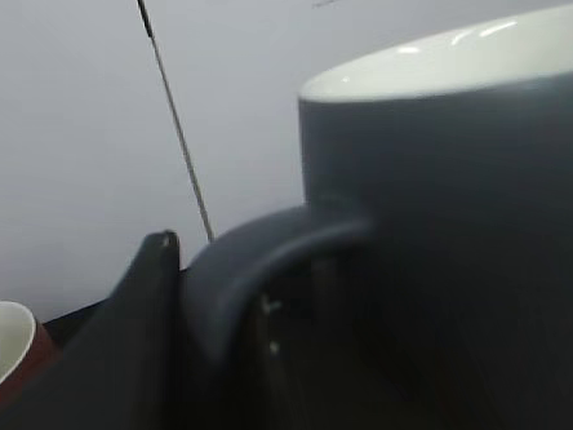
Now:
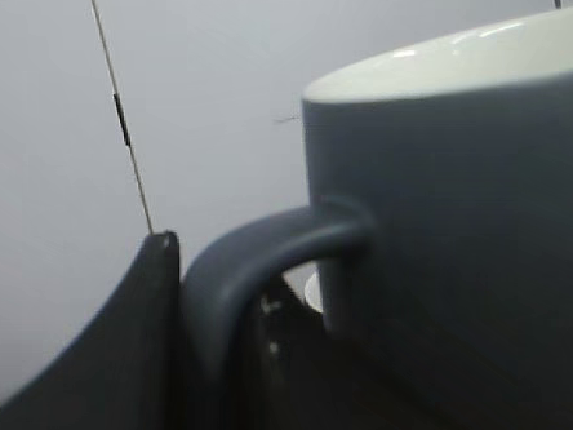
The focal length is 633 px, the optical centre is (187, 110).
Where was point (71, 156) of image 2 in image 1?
[89, 51]
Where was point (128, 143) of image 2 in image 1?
[150, 35]
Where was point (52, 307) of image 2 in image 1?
[79, 205]
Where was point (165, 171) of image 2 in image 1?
[191, 63]
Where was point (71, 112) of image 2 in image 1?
[86, 3]
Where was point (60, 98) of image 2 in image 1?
out of view
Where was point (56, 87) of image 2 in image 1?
out of view
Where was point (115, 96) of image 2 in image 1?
out of view
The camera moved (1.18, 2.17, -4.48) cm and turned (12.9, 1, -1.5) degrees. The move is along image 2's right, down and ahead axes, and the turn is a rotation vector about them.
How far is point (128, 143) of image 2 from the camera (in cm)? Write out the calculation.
Same point in image 1: (150, 35)
Lens distortion: small
With the camera's turn undone = (150, 35) rotated by (-12.9, -1, 1.5) degrees = (139, 177)
Parallax in y = 177 - 143 = 34 px
Pixels from centre = 177 - 110 = 67 px
Depth = (focal length * move down - pixels from centre * move ahead) / parallax = (633 * 2.17 - 67 * (-4.48)) / 34 = (1373.61 - (-300.16)) / 34 = 1673.77 / 34 = 49.2 cm
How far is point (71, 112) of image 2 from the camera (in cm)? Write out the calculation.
Same point in image 1: (86, 3)
Lens distortion: small
With the camera's turn undone = (86, 3) rotated by (-12.9, -1, 1.5) degrees = (77, 144)
Parallax in y = 144 - 112 = 32 px
Pixels from centre = 144 - 110 = 34 px
Depth = (focal length * move down - pixels from centre * move ahead) / parallax = (633 * 2.17 - 34 * (-4.48)) / 32 = (1373.61 - (-152.32)) / 32 = 1525.93 / 32 = 47.7 cm
